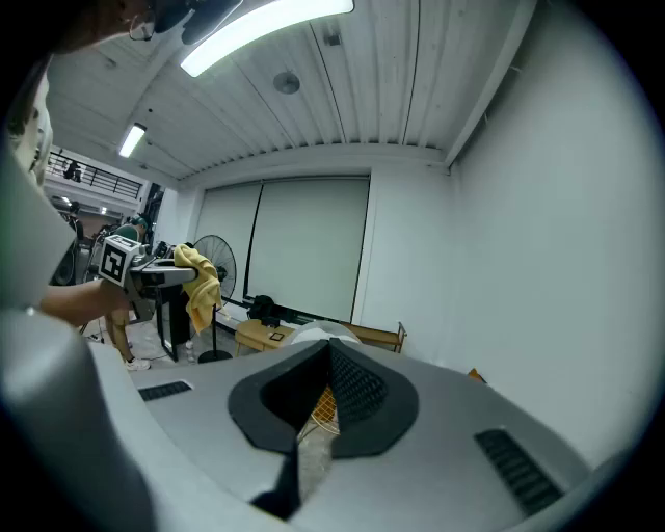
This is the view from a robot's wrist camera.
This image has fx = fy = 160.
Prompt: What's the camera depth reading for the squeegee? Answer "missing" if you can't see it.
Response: missing

Prompt: the depth at the cloth? Answer "missing" if you can't see it.
Response: around 0.25 m

